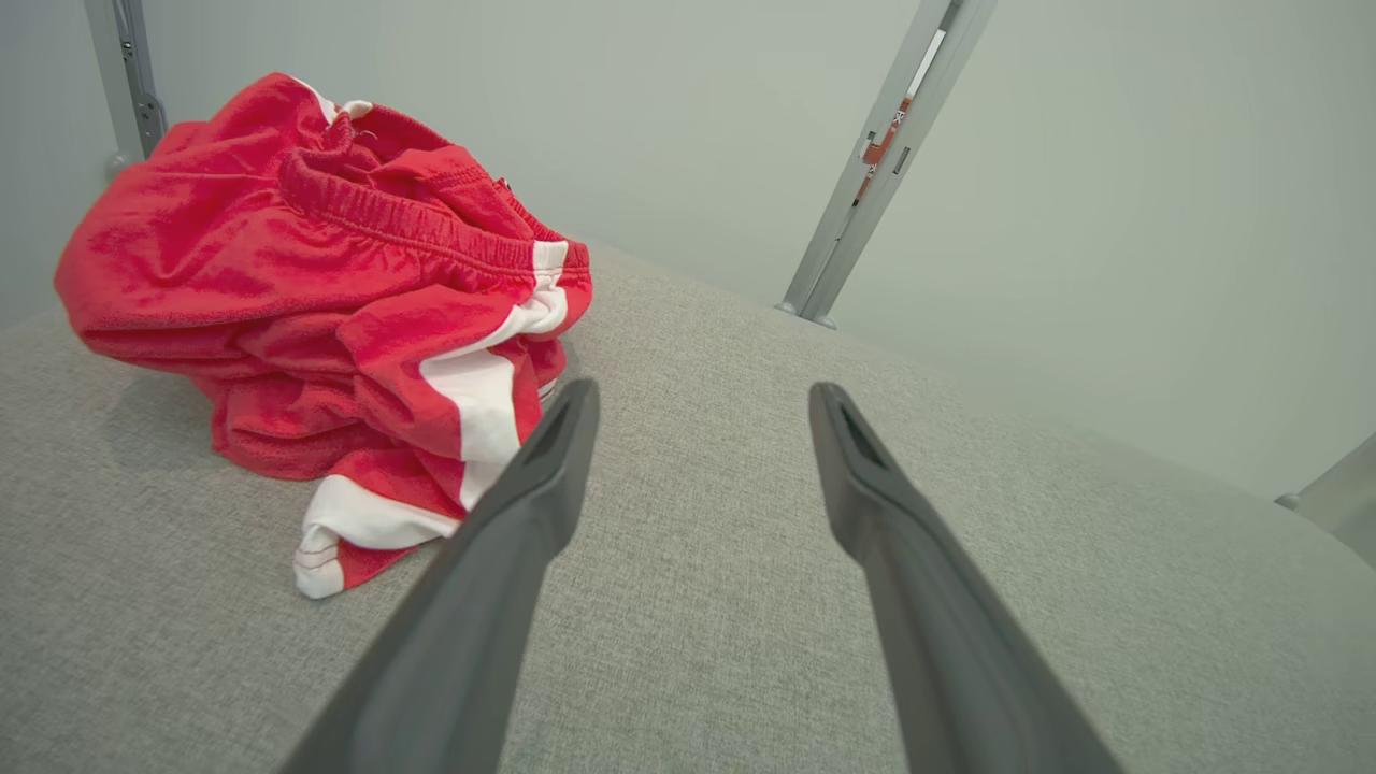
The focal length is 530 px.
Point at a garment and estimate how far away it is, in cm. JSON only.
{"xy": [307, 264], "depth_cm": 18.7}
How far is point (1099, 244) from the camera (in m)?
0.708
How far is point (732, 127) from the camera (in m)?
0.685
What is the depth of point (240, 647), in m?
0.159
